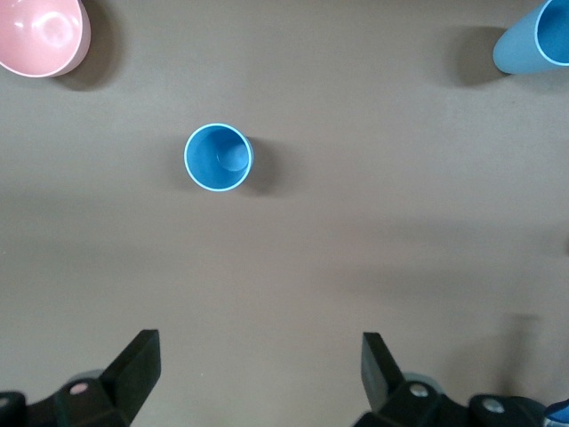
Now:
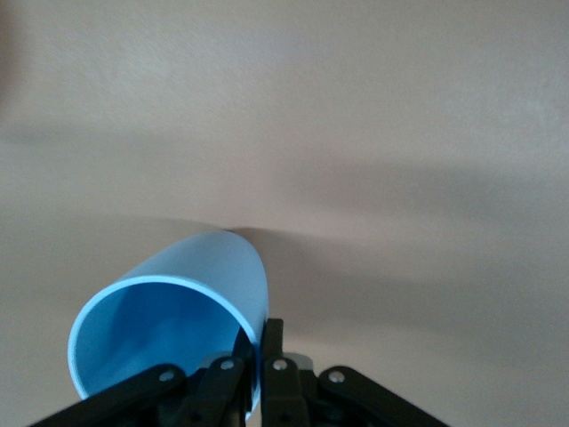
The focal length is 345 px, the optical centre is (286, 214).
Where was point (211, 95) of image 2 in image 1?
[216, 67]
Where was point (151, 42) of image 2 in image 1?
[188, 44]
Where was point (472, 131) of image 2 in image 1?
[335, 79]
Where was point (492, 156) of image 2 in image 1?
[346, 90]
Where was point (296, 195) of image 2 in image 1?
[257, 113]
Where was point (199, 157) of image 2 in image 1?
[211, 97]
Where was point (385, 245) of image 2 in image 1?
[301, 137]
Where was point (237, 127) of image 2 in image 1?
[228, 81]
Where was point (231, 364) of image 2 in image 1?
on the gripper
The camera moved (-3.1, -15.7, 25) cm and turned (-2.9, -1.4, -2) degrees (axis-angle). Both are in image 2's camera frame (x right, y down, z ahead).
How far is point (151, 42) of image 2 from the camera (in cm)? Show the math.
Match in image 1: (188, 44)
Lens distortion: small
With the camera's turn undone = (188, 44) rotated by (2.9, 1.4, 2) degrees = (201, 20)
Disparity in x = 201 − 151 = 50 px
Pixels from centre = 201 − 286 = -85 px
Depth = (focal length × move right − pixels from centre × move ahead) ÷ disparity = (345 × (-3.1) − (-85) × 25) ÷ 50 = (-1069.5 − (-2125)) ÷ 50 = 1055.5 ÷ 50 = 21.1 cm
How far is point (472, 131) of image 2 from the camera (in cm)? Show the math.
Match in image 1: (335, 79)
Lens distortion: small
With the camera's turn undone = (335, 79) rotated by (2.9, 1.4, 2) degrees = (350, 60)
Disparity in x = 350 − 472 = -122 px
Pixels from centre = 350 − 286 = 64 px
Depth = (focal length × move right − pixels from centre × move ahead) ÷ disparity = (345 × (-3.1) − 64 × 25) ÷ (-122) = (-1069.5 − 1600) ÷ (-122) = -2669.5 ÷ (-122) = 21.9 cm
